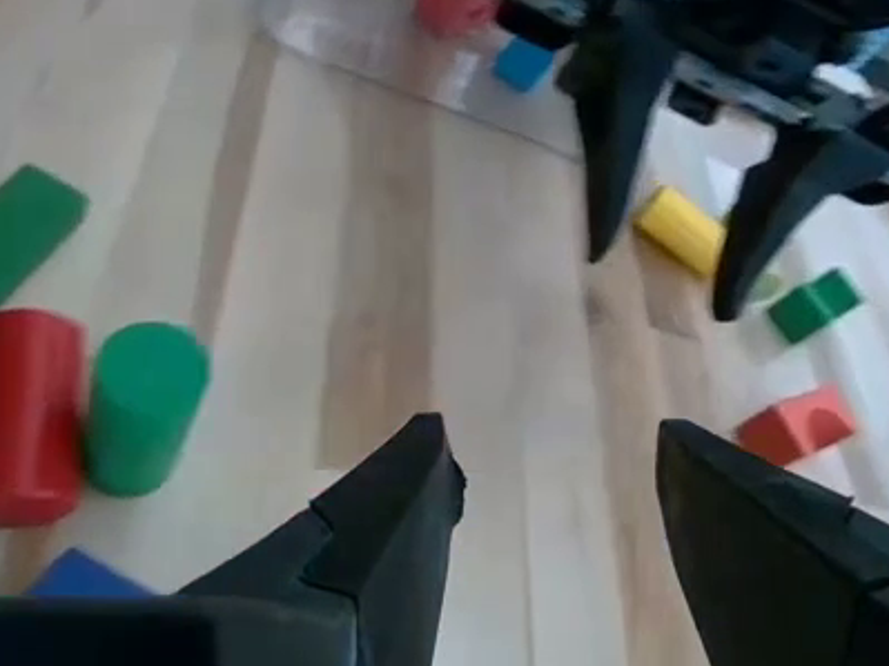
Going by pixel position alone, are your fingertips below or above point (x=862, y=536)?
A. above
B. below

A.

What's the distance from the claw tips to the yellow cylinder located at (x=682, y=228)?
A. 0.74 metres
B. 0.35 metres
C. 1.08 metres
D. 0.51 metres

B.

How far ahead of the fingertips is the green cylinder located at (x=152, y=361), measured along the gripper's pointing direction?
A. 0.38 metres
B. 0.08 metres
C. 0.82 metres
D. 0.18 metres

B.

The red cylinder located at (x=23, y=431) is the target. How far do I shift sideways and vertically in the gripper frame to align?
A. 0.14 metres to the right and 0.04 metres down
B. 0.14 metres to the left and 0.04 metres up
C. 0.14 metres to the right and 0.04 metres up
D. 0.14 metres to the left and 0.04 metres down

D.

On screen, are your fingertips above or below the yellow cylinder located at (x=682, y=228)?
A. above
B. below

B.

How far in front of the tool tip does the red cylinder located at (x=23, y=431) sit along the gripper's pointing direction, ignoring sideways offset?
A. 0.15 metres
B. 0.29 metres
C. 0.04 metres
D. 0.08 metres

D.

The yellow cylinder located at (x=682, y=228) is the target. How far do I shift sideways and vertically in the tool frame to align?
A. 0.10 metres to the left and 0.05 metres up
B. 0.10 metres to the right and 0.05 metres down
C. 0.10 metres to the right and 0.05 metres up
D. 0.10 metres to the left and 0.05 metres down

B.

